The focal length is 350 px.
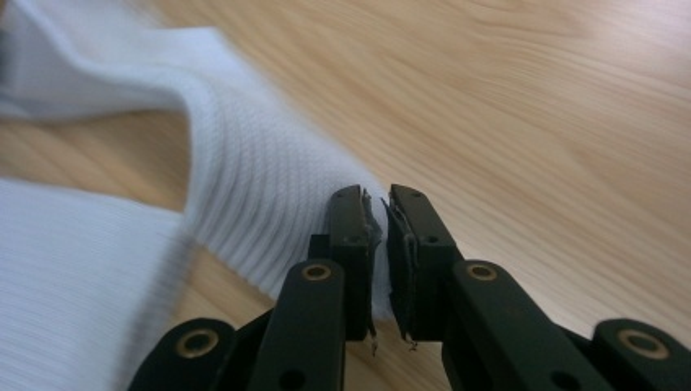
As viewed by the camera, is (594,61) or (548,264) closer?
(548,264)

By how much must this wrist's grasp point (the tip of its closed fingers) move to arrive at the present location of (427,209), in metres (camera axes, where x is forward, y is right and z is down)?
(-0.022, 0.012, -0.005)

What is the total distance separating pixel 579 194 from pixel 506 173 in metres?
0.024

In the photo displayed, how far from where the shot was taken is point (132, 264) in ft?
0.389

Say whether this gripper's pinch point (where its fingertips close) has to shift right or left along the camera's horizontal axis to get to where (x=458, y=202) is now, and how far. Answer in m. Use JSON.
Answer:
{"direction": "right", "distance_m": 0.030}

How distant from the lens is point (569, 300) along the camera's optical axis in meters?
0.107

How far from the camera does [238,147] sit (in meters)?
0.116

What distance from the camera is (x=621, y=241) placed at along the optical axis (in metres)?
0.111

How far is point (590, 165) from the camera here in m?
0.120

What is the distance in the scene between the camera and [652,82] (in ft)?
0.418

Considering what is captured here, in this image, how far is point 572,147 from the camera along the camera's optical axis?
0.402 feet

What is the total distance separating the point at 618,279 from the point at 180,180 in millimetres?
150

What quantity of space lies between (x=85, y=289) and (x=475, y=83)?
157mm

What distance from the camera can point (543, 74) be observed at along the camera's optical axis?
0.134m

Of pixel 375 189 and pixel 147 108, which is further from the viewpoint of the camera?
pixel 147 108

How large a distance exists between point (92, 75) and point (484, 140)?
15.6 cm

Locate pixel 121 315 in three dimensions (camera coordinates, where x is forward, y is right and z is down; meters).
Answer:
(0.113, -0.072, 0.038)

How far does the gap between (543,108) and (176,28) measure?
0.160 metres

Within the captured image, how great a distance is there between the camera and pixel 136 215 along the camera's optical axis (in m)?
0.124

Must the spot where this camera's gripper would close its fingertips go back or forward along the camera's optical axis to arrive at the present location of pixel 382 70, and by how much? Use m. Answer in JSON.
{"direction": "forward", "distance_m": 0.030}

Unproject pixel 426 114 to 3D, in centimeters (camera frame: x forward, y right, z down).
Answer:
(13.3, 3.1, -3.1)

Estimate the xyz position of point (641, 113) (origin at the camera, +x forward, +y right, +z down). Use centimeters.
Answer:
(12.4, 10.5, -2.9)

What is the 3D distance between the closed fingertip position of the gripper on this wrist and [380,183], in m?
0.013

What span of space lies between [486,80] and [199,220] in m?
0.115

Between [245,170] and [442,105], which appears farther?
[442,105]
